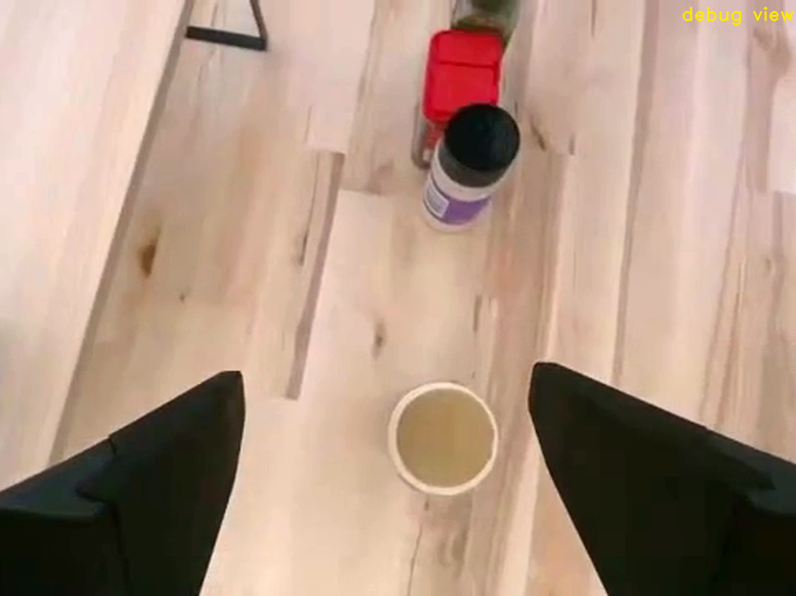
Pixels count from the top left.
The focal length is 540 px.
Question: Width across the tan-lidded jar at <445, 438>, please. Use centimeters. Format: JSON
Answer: {"estimate_cm": 5.8}

